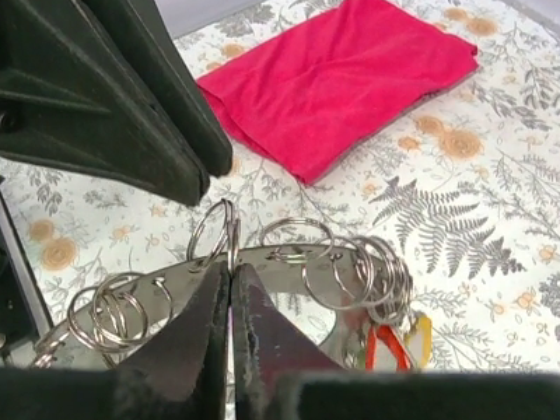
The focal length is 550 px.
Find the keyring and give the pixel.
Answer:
(161, 291)

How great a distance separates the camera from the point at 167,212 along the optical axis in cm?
58.0

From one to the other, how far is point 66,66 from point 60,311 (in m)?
0.417

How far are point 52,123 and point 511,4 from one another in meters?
0.761

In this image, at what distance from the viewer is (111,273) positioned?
0.536m

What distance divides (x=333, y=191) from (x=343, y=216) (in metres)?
0.034

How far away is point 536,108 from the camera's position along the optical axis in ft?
2.134

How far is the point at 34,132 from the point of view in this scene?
174 mm

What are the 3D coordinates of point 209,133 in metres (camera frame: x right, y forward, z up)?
(-0.022, 0.166, 0.023)

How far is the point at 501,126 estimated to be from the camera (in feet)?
2.086

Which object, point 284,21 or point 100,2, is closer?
point 100,2

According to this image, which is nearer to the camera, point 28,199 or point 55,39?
point 55,39

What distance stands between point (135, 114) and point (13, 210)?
1.670ft

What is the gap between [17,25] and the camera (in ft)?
0.494

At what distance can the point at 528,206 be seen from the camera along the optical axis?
569 mm

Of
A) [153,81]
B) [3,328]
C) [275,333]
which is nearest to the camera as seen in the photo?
[275,333]

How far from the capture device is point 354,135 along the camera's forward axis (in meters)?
0.612

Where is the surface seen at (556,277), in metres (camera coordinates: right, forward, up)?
(0.252, 0.520, -0.062)
